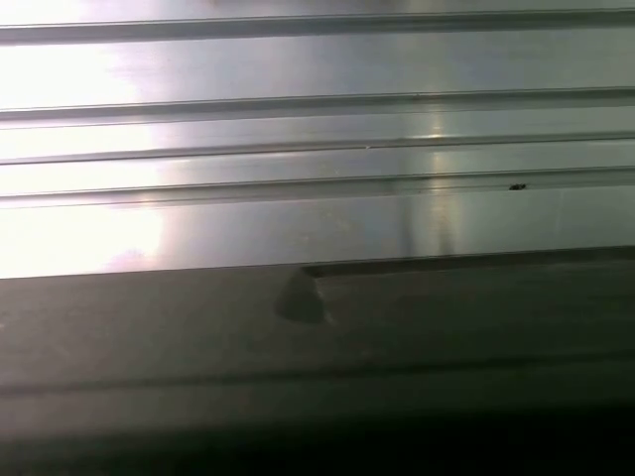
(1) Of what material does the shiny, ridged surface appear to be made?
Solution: The shiny, ridged surface appears to be made of metal.
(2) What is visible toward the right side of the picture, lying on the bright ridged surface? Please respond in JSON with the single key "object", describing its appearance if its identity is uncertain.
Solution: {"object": "small dark speck"}
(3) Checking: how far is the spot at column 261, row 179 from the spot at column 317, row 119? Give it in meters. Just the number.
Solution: 0.041
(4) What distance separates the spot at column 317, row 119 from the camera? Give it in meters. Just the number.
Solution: 0.191
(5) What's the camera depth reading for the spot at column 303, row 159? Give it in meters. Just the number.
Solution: 0.197
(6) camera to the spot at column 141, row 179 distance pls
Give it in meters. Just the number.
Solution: 0.195
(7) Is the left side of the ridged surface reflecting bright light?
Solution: Yes, it is.
